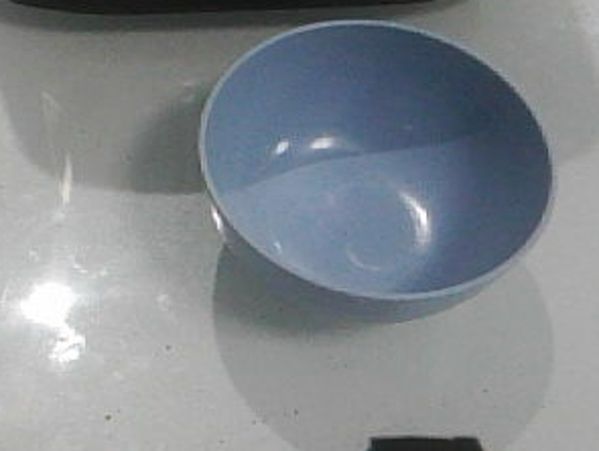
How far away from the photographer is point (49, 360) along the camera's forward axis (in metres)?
0.379

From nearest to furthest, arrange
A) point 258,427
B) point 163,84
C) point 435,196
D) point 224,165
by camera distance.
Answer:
point 258,427 → point 224,165 → point 435,196 → point 163,84

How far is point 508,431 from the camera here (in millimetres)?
390

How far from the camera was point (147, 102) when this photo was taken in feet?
1.516

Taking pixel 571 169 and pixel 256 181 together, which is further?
pixel 571 169

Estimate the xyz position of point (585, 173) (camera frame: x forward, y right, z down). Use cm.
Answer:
(47.0, 12.6, -2.3)

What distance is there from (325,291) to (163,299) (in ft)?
0.273

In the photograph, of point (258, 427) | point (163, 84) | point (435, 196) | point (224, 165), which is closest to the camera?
point (258, 427)

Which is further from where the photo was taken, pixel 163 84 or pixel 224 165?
pixel 163 84

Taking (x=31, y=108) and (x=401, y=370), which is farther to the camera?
(x=31, y=108)

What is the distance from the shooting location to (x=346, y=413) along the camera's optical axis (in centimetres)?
38.4

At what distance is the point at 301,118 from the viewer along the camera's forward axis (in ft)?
1.437

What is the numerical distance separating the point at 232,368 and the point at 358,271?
2.71 inches

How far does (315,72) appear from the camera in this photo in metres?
0.429

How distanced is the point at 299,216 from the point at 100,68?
0.411 feet

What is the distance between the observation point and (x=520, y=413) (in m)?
0.395

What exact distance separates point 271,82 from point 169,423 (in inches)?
5.80

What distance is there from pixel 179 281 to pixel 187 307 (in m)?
0.013

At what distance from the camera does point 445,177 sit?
0.436 m

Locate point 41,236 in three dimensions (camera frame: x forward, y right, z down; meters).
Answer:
(0.412, -0.109, 0.004)

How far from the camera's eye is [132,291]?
1.320 ft

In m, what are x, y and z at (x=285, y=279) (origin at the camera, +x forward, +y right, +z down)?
(0.356, -0.005, 0.019)

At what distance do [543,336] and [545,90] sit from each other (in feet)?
0.446
